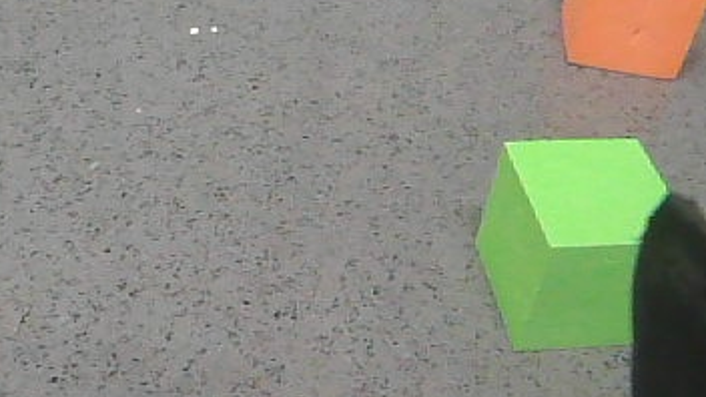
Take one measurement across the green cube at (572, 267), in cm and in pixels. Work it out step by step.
Physical span: about 8.4 cm
Opposite edges: (572, 141), (572, 345)
Span in pixels = 345 - 141 = 204 px
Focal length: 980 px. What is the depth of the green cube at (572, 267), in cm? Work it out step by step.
Depth = focal length * physical span / span in pixels = 980 * 8.4 / 204 = 40.4 cm
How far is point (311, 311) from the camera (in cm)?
40.8
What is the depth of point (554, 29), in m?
0.596
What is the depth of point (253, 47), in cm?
55.0
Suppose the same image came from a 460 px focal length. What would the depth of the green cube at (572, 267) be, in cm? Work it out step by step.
Depth = focal length * physical span / span in pixels = 460 * 8.4 / 204 = 18.9 cm
